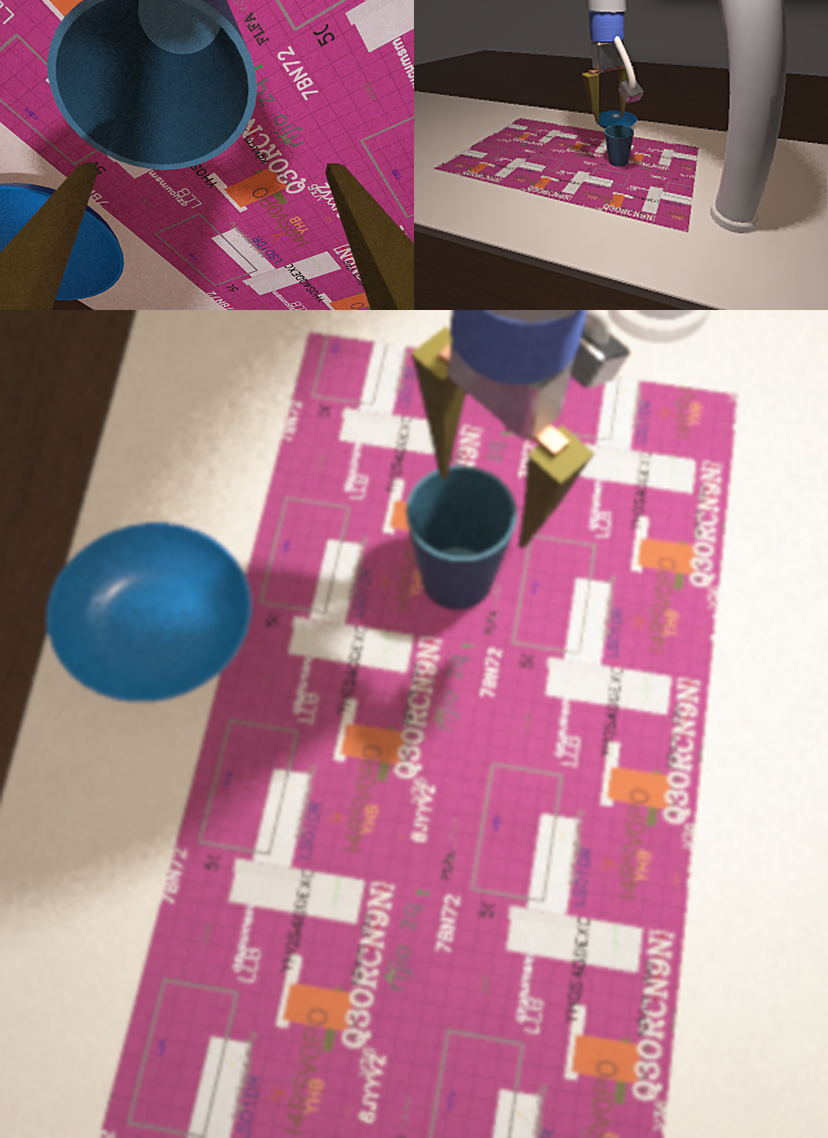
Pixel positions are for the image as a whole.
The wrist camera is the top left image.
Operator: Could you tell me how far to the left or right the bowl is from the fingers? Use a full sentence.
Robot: The left/right gap between the gripper fingers and the bowl measures 7.1 inches to the left.
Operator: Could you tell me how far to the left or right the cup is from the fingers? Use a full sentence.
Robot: The left/right gap between the gripper fingers and the cup measures 1.2 inches to the left.
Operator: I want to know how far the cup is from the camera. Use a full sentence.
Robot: The z-distance from the camera to the cup is 8.0 inches.
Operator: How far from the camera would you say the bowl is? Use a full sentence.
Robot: The picture puts the bowl at a depth of 12.5 inches.
